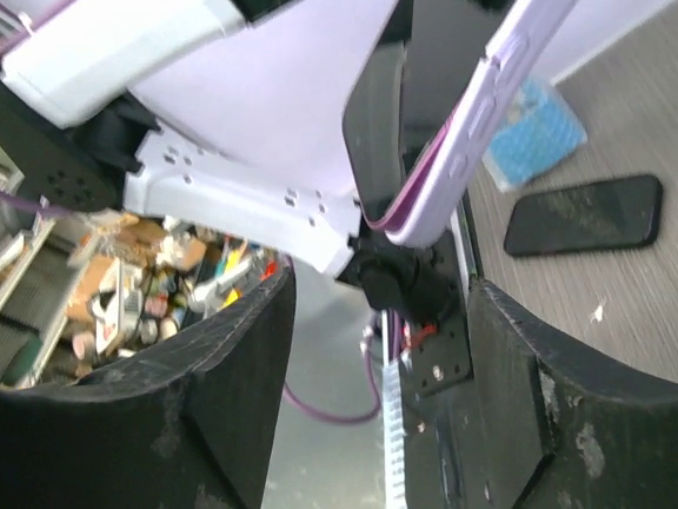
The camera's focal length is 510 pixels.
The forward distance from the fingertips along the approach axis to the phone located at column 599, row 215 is 22.8 centimeters.
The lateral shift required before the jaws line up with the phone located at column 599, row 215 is 19.8 centimeters right.
